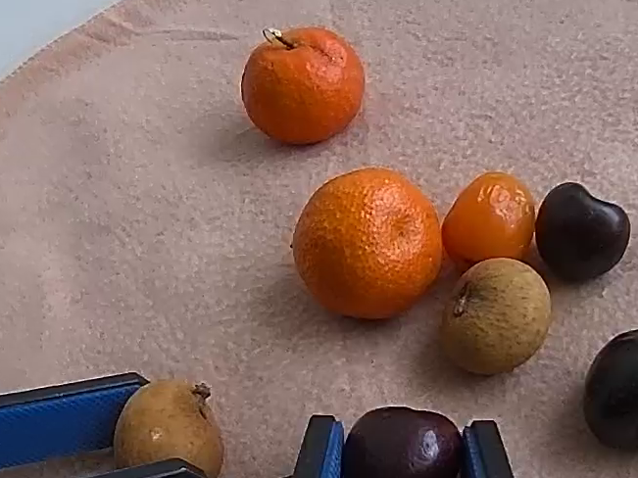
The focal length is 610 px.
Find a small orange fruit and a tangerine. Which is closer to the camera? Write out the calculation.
Small orange fruit: pixel (367, 238), depth ≈ 13.7 cm
Tangerine: pixel (301, 83), depth ≈ 17.8 cm
Depths: 13.7 < 17.8
Closer: small orange fruit
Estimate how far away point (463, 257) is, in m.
0.151
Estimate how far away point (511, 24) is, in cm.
21.7
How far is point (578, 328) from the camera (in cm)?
14.3
